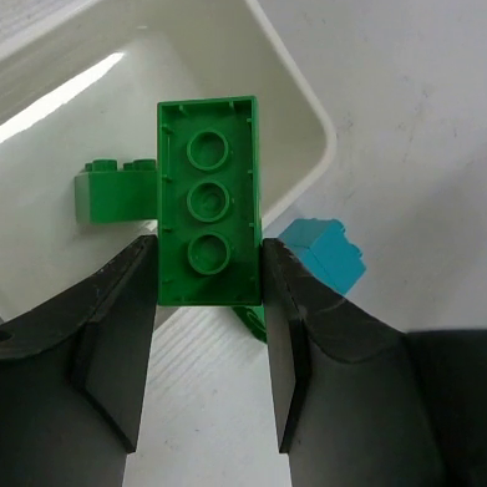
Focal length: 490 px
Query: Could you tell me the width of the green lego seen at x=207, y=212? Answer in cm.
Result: 3.1
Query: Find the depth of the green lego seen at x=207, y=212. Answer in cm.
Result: 15.0
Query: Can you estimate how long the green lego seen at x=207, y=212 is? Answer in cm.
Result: 6.3
